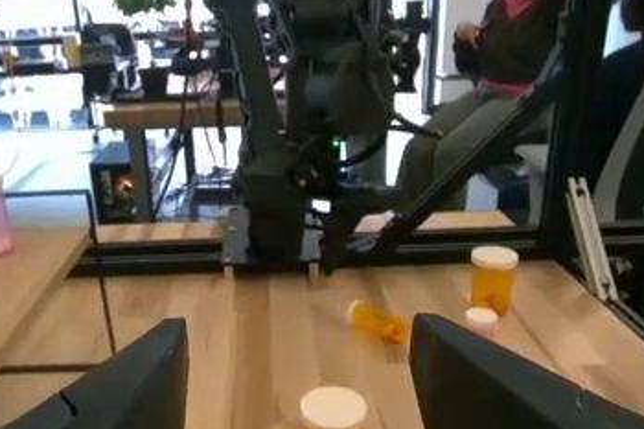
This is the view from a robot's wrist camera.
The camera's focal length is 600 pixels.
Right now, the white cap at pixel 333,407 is 320 millimeters from the gripper tips.
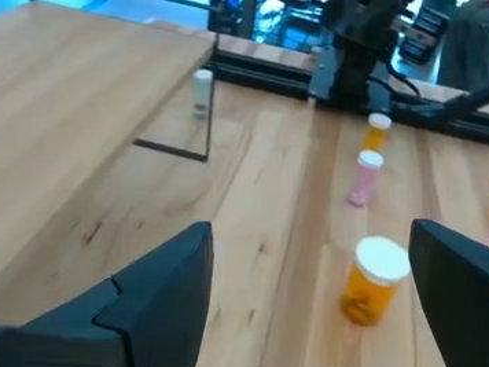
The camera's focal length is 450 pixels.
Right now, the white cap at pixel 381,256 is 267 millimeters from the gripper tips.
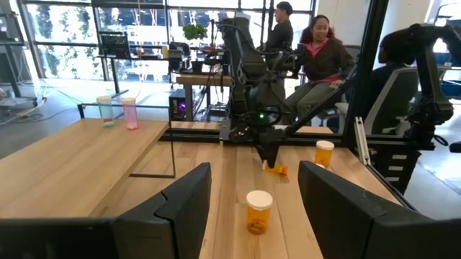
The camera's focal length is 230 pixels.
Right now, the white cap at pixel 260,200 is 315 millimeters from the gripper tips.
